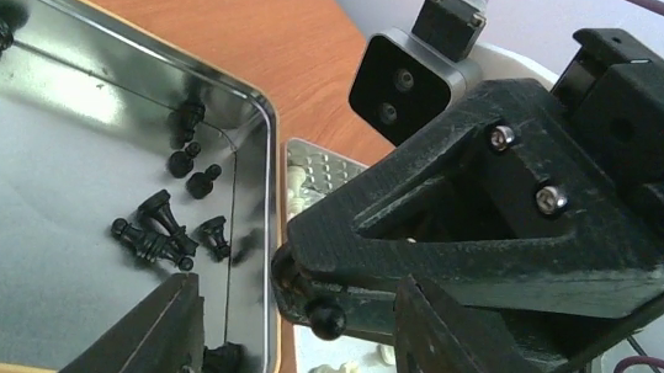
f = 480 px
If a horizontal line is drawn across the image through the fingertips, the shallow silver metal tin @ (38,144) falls above it.
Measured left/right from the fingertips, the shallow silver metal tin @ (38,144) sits 14.0 cm left.
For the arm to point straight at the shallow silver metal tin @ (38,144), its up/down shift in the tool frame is 4.3 cm down.
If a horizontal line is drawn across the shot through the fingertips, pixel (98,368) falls below it.
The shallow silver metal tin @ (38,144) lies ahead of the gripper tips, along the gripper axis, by 15.7 cm.
